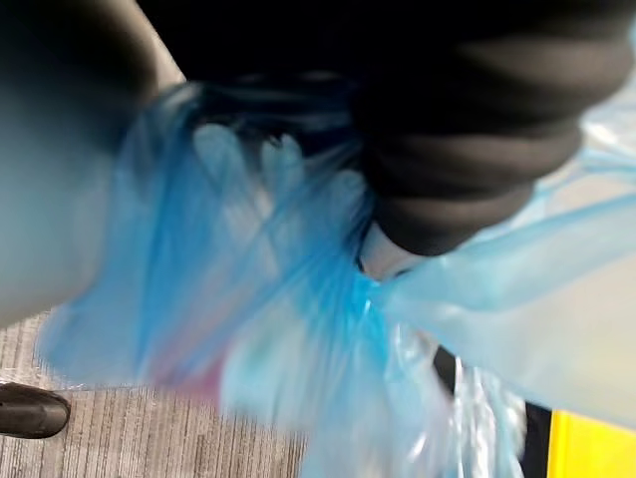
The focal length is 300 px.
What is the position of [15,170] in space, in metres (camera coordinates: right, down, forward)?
(-0.092, -0.021, 0.094)

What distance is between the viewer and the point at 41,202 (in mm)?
106

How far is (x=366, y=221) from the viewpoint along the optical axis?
0.099 m

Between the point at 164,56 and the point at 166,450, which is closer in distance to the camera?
the point at 164,56

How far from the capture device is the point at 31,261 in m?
0.111

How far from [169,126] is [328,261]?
0.068 m

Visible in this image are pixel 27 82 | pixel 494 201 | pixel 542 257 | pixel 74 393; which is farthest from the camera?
pixel 74 393

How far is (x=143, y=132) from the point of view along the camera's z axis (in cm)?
9.9

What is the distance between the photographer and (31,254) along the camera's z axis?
0.110m

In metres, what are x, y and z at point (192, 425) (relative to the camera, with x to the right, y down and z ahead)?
(-0.234, 0.349, 0.561)

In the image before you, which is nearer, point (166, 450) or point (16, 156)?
point (16, 156)

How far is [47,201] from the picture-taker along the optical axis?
0.354 feet

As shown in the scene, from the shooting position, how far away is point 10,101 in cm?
8.6

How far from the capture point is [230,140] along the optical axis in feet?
0.315

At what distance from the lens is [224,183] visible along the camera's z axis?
102 mm

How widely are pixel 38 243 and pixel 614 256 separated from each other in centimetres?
23.6

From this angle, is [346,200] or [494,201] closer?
[494,201]

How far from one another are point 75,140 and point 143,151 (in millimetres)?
22

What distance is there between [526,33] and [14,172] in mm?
131

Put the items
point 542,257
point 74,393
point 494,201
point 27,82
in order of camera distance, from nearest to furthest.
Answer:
1. point 494,201
2. point 27,82
3. point 542,257
4. point 74,393

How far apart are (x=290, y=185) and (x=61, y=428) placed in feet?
2.106

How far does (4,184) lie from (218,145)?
0.214 feet

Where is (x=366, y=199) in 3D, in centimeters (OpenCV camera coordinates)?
(1.5, -1.3, 9.5)
